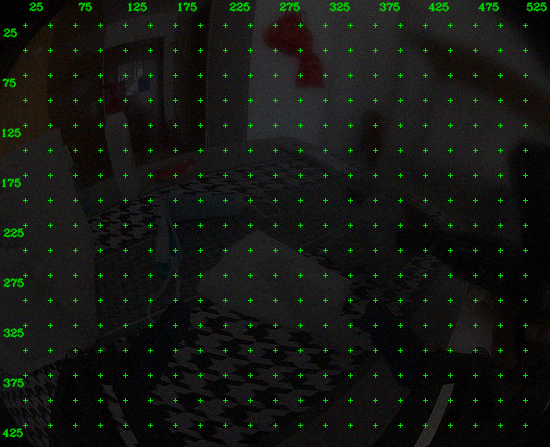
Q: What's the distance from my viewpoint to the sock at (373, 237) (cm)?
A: 18.2 centimetres
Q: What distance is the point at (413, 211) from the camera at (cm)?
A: 29.0 centimetres
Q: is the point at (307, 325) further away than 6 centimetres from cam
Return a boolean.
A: true
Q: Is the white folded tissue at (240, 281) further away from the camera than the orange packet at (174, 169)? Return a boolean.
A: false
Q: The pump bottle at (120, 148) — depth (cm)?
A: 22.7 centimetres
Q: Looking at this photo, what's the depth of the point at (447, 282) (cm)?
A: 19.7 centimetres
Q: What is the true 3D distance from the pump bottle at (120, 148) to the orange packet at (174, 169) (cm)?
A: 11.1 centimetres
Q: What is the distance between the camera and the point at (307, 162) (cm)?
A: 43.2 centimetres
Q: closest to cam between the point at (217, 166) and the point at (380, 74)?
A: the point at (217, 166)
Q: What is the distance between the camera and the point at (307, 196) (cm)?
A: 31.5 centimetres
